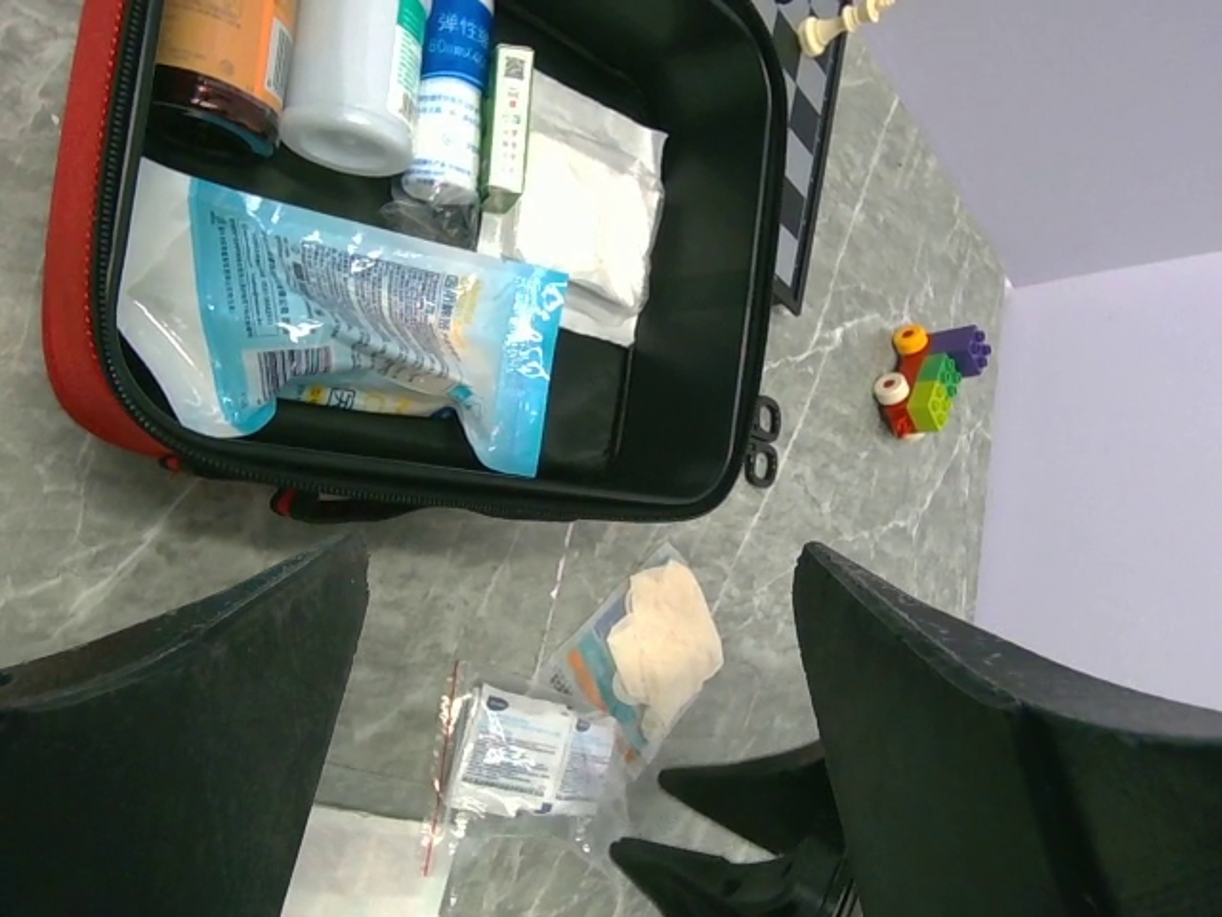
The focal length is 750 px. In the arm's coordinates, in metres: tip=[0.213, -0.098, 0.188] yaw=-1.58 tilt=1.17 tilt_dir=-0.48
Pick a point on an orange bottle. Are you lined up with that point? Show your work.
Orange bottle: at (222, 48)
Spot straight below the gripper: (235, 534)
Gap right in the image ~ -0.033 m
Gap up in the image ~ 0.144 m
Image right, in the arm's axes = (cos(yaw), sin(yaw)) = (cos(-1.58), sin(-1.58)) = (-0.009, -1.000)
Image up, in the arm's axes = (-sin(yaw), cos(yaw)) = (1.000, -0.009)
Move = gap right * image right + gap up * image up = -0.033 * (-0.009, -1.000) + 0.144 * (1.000, -0.009) = (0.144, 0.032) m
Target = tip + move = (0.213, -0.098) + (0.144, 0.032) = (0.357, -0.066) m
Length of the move = sqrt(0.144**2 + 0.032**2) = 0.148 m
Lined up (within 0.02 m)? 0.148 >= 0.02, so no
